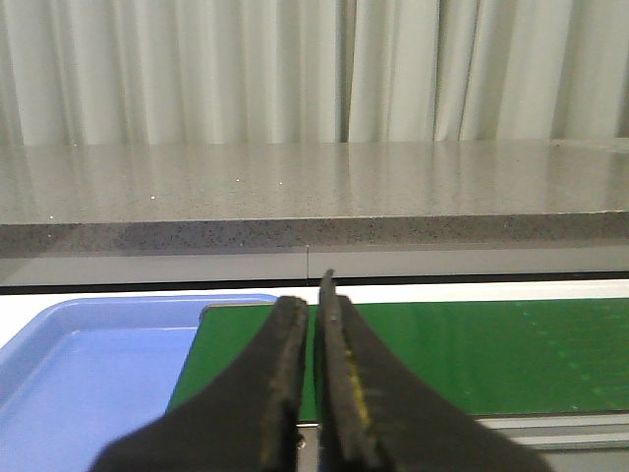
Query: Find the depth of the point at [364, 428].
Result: Roughly 6.6 cm from the viewpoint.
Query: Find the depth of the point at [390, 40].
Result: Roughly 112.6 cm from the viewpoint.
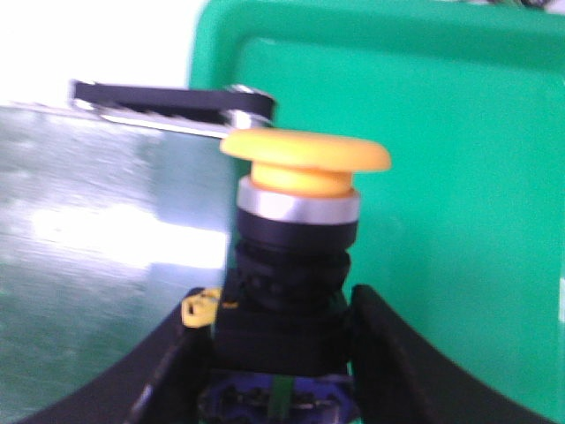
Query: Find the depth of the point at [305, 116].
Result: Roughly 28.5 cm from the viewpoint.
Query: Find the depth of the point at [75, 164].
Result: Roughly 21.1 cm from the viewpoint.
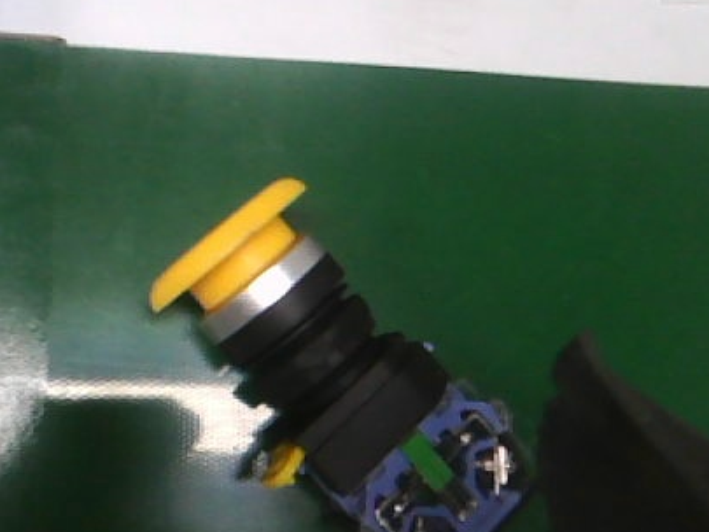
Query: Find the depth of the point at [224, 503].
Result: Roughly 18.1 cm from the viewpoint.
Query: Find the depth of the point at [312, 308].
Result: Roughly 17.2 cm from the viewpoint.
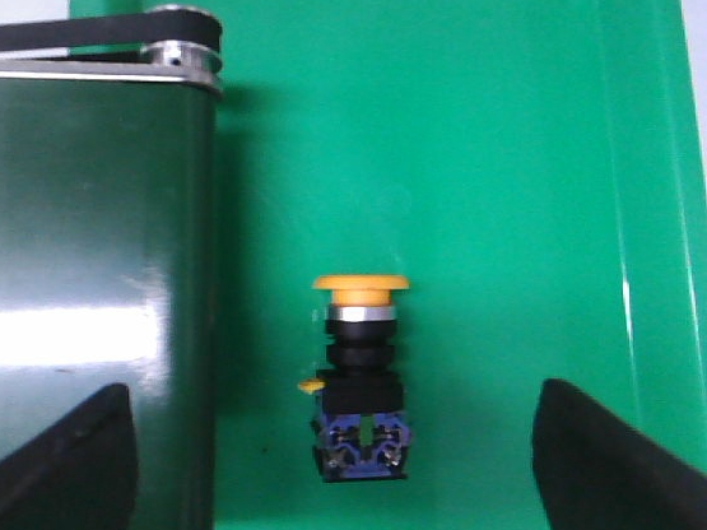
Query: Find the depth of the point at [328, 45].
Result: Roughly 29.0 cm from the viewpoint.
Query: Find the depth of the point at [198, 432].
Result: Roughly 19.3 cm from the viewpoint.
